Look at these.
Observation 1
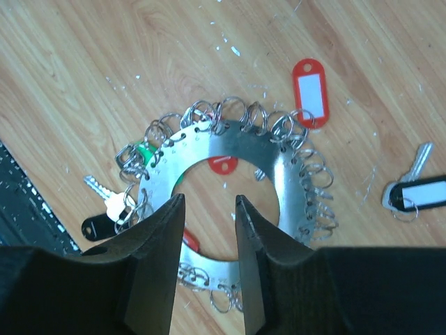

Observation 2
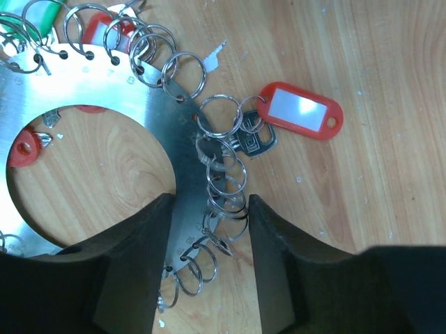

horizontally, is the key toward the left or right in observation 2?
left
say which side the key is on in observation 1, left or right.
left
